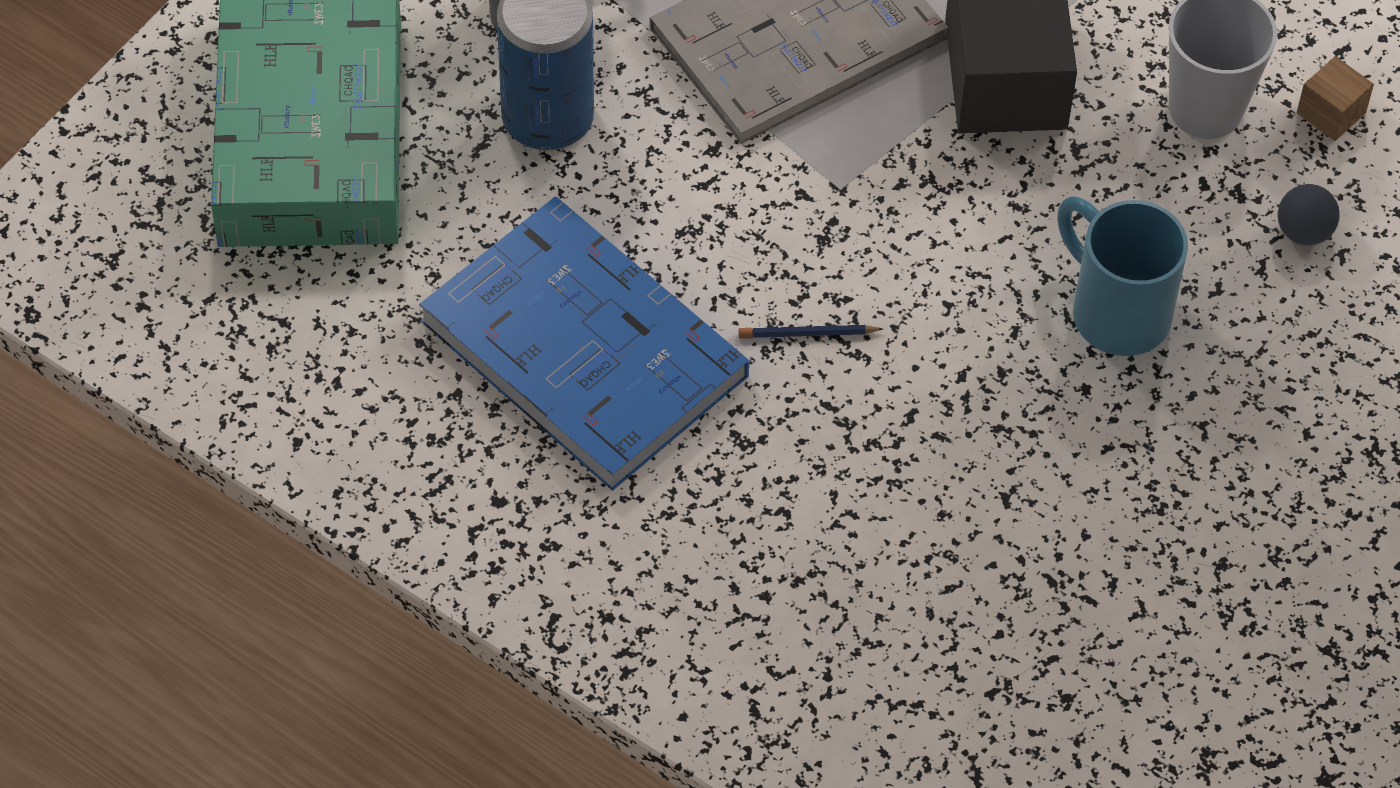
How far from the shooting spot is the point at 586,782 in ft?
11.30

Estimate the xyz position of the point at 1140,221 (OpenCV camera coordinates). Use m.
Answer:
(0.300, -0.117, 2.612)

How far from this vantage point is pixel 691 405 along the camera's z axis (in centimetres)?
258.4

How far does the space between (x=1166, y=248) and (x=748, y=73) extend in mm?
335

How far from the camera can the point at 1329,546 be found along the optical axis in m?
2.56

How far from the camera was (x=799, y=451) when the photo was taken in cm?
259.1

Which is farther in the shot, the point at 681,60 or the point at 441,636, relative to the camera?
the point at 441,636

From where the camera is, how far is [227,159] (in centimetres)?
264.7

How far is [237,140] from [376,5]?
0.15 m

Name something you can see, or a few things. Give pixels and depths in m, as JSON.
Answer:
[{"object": "box", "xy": [307, 123], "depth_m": 2.664}, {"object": "pencil", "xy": [806, 331], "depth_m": 2.634}]

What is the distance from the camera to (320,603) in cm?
353.6

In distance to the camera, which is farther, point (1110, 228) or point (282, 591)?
point (282, 591)

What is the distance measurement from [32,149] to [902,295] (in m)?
0.62

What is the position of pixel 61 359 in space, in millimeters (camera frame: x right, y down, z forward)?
(-436, -24, 2620)

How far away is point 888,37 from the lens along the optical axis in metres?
2.76

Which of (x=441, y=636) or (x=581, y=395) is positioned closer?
(x=581, y=395)

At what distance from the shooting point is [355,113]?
2.67 metres

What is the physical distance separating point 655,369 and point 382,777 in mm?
952
